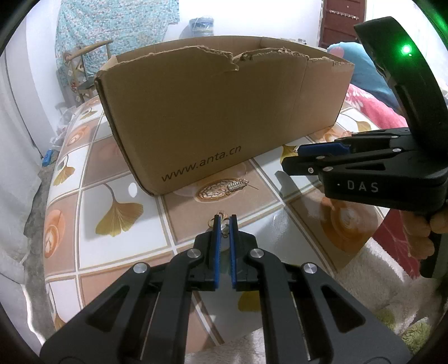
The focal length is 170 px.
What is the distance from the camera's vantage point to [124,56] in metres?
0.198

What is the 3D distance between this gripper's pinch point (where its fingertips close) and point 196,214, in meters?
0.027

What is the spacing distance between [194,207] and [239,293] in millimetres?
81

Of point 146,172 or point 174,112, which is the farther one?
point 146,172

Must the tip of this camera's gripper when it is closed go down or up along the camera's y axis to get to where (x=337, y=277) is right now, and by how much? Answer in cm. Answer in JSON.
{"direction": "down", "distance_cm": 4.5}

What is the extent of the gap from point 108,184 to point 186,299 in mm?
160

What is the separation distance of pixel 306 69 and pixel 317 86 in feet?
0.125

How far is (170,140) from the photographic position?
0.379 feet

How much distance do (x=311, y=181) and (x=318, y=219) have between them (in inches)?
1.81

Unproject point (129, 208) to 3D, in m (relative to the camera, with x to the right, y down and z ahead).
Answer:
(-0.091, 0.028, 0.144)

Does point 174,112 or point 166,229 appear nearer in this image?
point 174,112

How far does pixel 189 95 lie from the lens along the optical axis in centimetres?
9.7

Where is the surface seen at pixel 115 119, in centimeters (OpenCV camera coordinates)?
(-6.6, -3.5, 8.3)

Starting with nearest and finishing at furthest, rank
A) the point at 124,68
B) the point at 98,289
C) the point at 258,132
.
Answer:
1. the point at 124,68
2. the point at 98,289
3. the point at 258,132

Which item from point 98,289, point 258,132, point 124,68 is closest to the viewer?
point 124,68

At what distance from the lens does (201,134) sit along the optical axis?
0.126 meters

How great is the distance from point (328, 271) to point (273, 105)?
0.151 metres

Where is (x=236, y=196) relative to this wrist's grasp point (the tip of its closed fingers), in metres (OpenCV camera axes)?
(0.011, -0.019, 0.025)

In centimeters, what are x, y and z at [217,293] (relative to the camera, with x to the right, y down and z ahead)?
(-0.5, 8.0, 10.1)

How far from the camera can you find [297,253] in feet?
0.389

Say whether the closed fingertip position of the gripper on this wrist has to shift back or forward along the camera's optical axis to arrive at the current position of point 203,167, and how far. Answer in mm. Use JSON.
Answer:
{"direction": "forward", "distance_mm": 24}

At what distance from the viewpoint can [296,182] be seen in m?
0.166

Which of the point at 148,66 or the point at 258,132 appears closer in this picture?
the point at 148,66

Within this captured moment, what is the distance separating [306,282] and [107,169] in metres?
0.223

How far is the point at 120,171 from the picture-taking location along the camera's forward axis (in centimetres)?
17.5

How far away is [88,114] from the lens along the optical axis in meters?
0.289

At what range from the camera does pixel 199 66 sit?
8.5 centimetres
